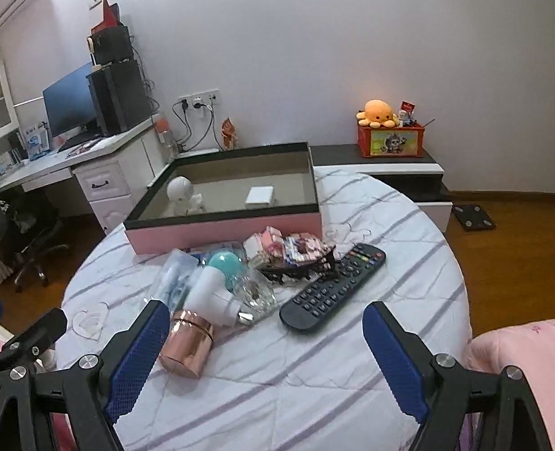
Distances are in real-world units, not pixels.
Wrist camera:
distance the spot at pixel column 336, row 129 and the spot at pixel column 227, row 51
Roughly is fine.
=> 0.7 m
Could you estimate how far the spot at pixel column 408, row 157 is from the camera? Roughly is fine.
=> 1.3 m
Tell which is farther away: the spot at pixel column 227, row 51 or the spot at pixel column 215, row 402.
=> The spot at pixel column 227, row 51
How far back from the lens is the spot at pixel column 34, row 237? Roughly is fine.
=> 1.4 m
Checking: how far is the spot at pixel column 336, row 129 from my camera right now? Roughly is fine.
=> 1.5 m
How far off is the spot at pixel column 357, row 106 from whoever took this picture? Roughly is fine.
=> 1.4 m
Does the gap between the lens and the spot at pixel column 282, row 95 exceed 3 m? Reply YES or NO.
=> NO
